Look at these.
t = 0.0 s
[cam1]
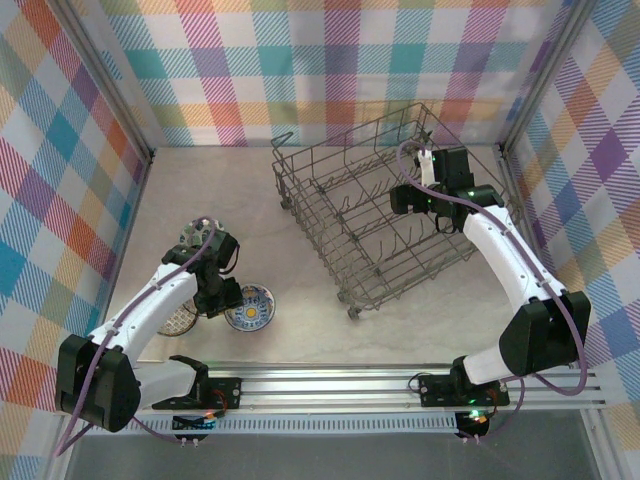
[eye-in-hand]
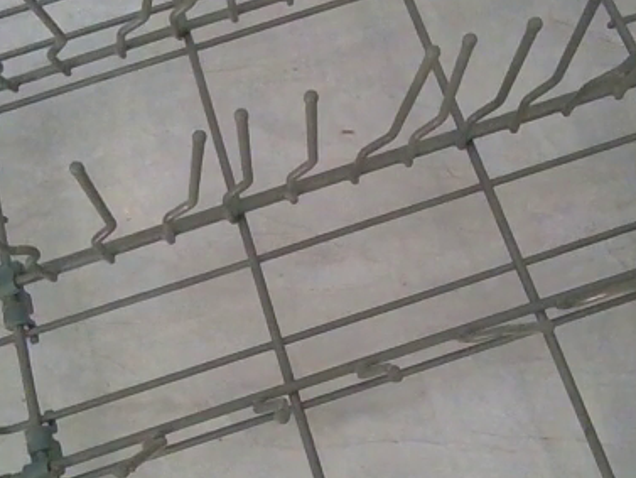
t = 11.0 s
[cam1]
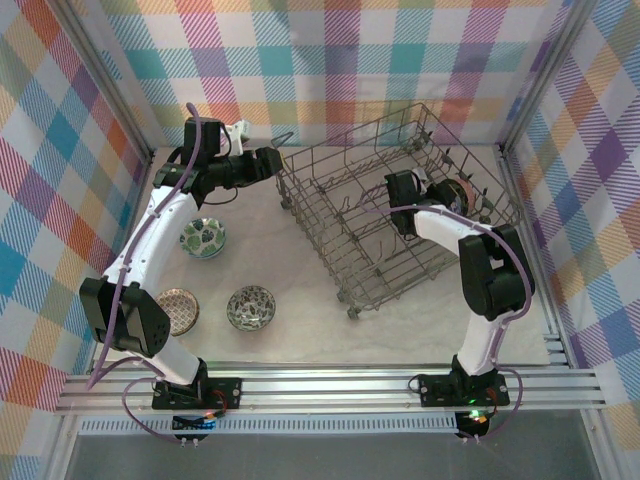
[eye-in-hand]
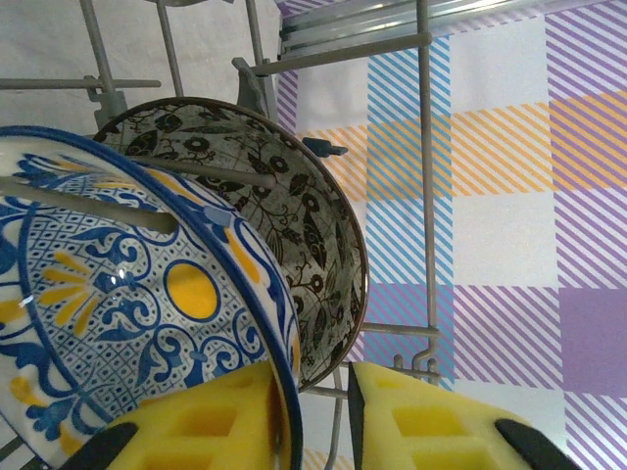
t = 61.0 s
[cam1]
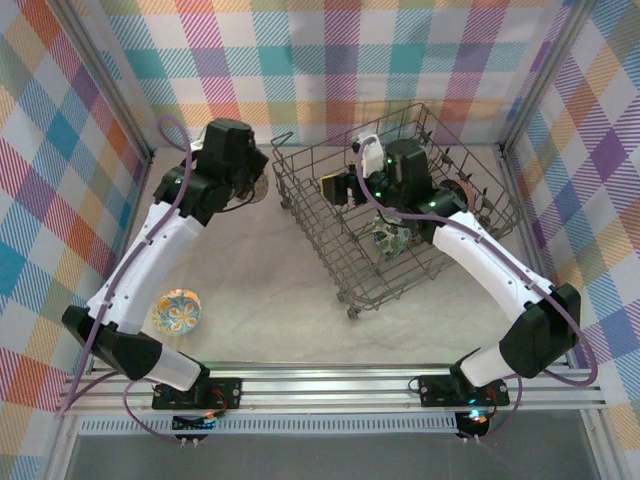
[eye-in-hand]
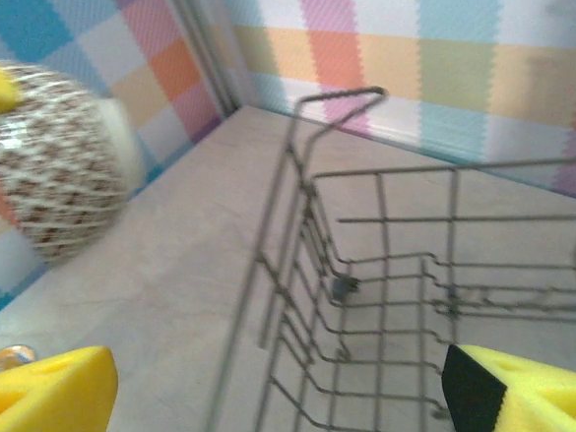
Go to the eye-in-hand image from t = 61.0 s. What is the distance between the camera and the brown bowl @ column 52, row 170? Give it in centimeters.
16.9
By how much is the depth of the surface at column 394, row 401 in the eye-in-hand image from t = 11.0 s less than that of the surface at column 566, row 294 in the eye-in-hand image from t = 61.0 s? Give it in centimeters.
31.6
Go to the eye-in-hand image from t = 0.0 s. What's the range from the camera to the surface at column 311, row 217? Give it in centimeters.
33.7
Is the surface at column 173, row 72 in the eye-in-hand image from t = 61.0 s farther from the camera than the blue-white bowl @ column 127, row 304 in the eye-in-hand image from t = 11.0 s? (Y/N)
Y.
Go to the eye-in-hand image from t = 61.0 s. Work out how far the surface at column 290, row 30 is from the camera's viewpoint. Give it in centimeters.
58.8
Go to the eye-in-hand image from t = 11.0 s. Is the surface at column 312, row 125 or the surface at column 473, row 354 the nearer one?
surface at column 473, row 354
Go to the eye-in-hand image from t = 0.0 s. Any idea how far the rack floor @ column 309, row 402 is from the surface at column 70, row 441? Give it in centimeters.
11.5
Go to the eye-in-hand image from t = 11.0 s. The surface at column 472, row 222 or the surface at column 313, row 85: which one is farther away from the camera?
surface at column 313, row 85
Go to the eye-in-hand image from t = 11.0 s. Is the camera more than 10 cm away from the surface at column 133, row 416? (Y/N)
N.
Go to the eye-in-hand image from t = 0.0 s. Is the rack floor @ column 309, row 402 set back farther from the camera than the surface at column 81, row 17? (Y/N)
N.
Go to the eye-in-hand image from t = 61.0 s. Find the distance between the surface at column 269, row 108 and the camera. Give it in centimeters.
76.9
